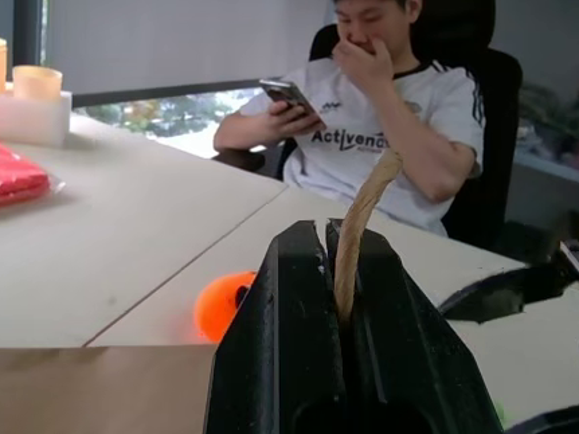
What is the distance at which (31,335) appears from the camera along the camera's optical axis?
1.158 ft

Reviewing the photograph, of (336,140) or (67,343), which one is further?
(336,140)

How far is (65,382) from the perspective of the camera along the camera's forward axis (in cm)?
30.9

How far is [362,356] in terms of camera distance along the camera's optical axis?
63 millimetres

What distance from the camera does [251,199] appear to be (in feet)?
2.22

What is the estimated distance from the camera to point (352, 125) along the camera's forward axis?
1046mm

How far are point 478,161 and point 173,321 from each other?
2.588 ft

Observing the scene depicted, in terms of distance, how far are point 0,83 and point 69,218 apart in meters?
0.27

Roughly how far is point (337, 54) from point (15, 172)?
62.7cm

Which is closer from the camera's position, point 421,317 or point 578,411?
point 421,317

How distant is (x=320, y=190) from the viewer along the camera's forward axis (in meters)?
1.07

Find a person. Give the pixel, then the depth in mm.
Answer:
(388, 139), 982 mm

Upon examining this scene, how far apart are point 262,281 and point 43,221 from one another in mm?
490

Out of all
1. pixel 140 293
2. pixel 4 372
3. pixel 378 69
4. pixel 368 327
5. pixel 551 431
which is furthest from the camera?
pixel 378 69

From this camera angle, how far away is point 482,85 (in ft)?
3.67

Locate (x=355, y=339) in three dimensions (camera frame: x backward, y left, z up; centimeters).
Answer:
(-6.6, -0.8, -1.5)

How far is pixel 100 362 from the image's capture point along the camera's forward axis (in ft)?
1.09

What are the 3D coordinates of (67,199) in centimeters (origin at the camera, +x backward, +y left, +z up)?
(-55.7, 23.8, 1.9)
